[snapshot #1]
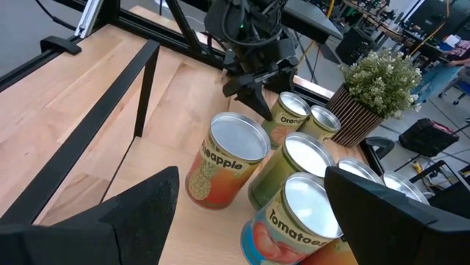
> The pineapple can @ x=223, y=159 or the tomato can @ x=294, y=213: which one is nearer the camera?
The tomato can
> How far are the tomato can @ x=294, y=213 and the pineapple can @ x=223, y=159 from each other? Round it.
0.08 metres
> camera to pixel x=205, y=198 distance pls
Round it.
0.28 metres
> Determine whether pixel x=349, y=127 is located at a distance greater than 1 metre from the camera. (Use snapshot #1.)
No
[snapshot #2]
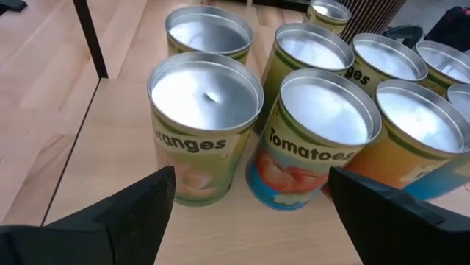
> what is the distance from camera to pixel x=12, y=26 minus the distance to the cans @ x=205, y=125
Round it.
0.23 metres
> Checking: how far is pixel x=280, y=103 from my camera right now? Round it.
0.15 metres
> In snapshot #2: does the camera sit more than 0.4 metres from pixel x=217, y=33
No
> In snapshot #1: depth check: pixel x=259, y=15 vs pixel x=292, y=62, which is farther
Pixel x=292, y=62
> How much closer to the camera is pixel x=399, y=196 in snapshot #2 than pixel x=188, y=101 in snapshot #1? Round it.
0.42 metres
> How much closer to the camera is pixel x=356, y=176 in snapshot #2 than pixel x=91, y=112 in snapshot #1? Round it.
0.05 metres
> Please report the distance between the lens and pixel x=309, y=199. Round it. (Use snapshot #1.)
0.23 metres
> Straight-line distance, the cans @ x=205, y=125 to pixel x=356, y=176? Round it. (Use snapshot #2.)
0.08 metres
